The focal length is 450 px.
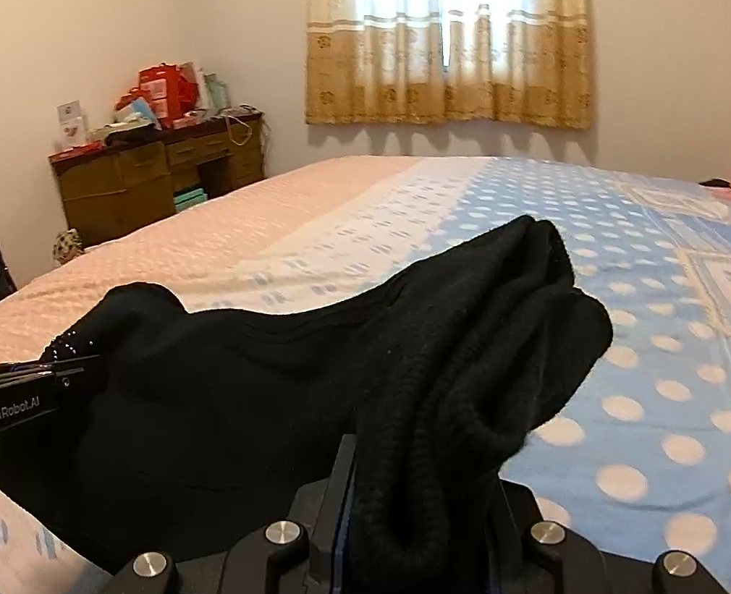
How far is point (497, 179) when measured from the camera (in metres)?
1.04

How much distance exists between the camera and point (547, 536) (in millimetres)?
67

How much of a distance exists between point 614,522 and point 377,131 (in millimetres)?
2383

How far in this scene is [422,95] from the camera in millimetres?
2102

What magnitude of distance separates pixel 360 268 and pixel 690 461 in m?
0.41

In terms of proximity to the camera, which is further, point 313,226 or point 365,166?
point 365,166

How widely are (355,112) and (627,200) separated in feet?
5.68

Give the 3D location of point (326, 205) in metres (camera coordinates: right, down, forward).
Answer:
(-0.077, -0.180, 0.859)

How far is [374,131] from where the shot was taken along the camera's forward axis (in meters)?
2.34

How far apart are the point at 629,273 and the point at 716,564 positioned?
0.40 metres

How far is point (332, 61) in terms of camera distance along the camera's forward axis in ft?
7.18

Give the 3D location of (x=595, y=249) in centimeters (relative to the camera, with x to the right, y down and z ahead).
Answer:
(31.2, -7.0, 55.0)

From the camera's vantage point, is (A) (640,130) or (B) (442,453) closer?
(B) (442,453)

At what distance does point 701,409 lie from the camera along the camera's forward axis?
0.25m

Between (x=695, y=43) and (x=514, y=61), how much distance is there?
95.8 centimetres

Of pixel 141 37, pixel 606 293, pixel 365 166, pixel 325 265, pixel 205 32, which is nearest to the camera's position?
pixel 606 293

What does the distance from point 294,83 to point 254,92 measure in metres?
0.28

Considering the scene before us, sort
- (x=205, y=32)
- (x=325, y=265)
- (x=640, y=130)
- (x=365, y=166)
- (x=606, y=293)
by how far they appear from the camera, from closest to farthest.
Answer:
(x=606, y=293) → (x=325, y=265) → (x=365, y=166) → (x=640, y=130) → (x=205, y=32)

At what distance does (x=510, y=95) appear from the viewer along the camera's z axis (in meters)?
1.94

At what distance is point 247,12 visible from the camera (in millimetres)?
2262

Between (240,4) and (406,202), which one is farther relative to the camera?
(240,4)

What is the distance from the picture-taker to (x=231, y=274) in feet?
1.80

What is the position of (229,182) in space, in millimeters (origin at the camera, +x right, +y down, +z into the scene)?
(-773, -647, 2374)
